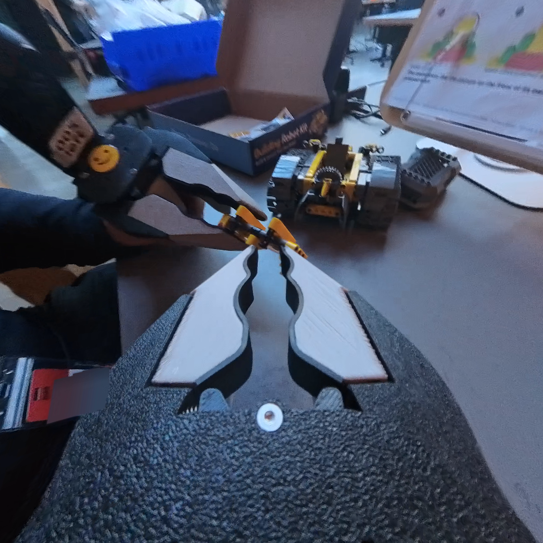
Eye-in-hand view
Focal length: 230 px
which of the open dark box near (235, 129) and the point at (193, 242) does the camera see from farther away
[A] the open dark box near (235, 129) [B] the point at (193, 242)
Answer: [A]
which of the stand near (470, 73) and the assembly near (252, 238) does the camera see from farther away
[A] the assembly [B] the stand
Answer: [B]
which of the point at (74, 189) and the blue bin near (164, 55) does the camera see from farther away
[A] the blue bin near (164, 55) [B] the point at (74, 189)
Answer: [B]
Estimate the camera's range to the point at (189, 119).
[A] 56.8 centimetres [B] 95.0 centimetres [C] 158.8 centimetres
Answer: [A]
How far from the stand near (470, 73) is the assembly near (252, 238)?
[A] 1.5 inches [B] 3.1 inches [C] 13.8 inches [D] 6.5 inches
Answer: [C]
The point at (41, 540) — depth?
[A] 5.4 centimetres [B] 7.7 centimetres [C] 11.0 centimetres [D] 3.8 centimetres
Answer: [D]
